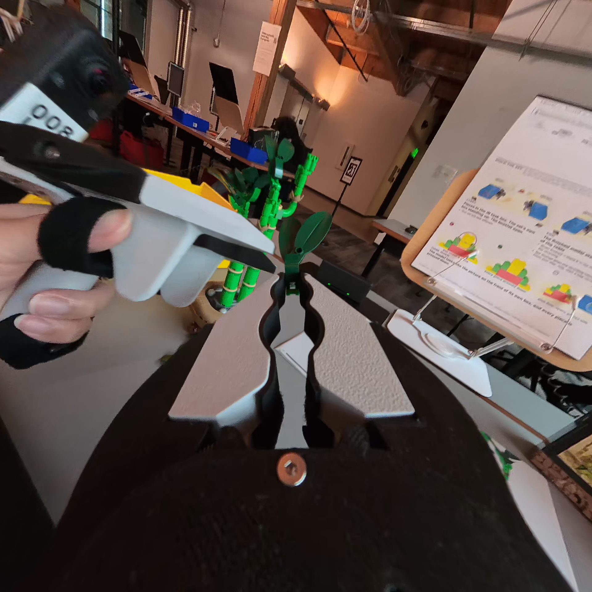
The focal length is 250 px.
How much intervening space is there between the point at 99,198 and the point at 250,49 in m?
6.945

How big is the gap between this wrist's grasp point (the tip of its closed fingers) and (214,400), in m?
0.098

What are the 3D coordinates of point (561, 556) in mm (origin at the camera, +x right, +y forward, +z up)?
(284, 266, -279)

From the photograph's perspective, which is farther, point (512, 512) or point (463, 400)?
point (463, 400)

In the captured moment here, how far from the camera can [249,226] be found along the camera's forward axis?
126 millimetres

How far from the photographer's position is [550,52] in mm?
2920

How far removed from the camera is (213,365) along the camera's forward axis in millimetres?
78

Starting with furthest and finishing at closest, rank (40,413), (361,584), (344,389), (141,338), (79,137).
(141,338)
(40,413)
(79,137)
(344,389)
(361,584)

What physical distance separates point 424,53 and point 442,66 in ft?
1.465

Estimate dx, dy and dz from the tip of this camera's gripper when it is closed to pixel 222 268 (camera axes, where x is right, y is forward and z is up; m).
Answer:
(-0.142, 0.334, 0.041)

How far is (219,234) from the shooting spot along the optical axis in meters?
0.121

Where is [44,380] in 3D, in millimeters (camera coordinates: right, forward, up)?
(-219, 217, -74)

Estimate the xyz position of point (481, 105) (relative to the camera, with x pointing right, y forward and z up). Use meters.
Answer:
(2.582, 3.458, 2.647)

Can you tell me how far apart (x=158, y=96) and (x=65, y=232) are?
432.0 cm

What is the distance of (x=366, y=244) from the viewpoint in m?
4.523

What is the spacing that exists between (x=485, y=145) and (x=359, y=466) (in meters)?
4.916

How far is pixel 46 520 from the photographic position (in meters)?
0.148

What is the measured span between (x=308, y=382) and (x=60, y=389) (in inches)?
10.09

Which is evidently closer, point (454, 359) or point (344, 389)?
point (344, 389)

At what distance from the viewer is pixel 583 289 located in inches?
15.25

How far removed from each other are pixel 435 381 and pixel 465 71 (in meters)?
6.824

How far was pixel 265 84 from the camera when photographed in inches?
116.29

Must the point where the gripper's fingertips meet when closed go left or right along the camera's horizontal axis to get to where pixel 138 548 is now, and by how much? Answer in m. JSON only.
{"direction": "left", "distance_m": 0.024}

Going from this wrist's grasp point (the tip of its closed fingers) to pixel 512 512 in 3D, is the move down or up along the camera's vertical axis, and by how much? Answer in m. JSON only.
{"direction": "down", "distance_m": 0.055}

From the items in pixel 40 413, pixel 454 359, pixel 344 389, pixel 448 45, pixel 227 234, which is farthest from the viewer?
pixel 448 45

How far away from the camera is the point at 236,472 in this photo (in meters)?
0.050

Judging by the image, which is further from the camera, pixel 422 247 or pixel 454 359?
pixel 454 359
